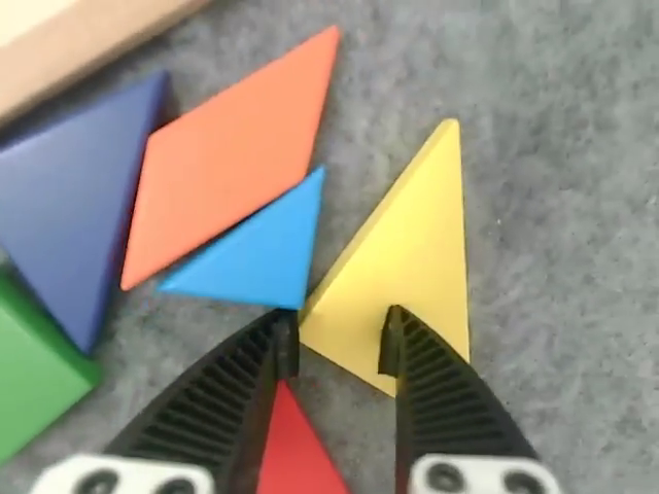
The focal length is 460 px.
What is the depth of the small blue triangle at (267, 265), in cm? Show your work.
True span ≈ 2.6 cm
Endpoints: (238, 225), (298, 309)
Span in the image = sqrt((298 - 238)^2 + (309 - 225)^2) = 103 px
Distance = focal length * true span / span in the image = 460 * 2.6 / 103 = 11.6 cm
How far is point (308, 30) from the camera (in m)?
0.11
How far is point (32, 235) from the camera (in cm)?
9.8
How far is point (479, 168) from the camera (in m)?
0.13
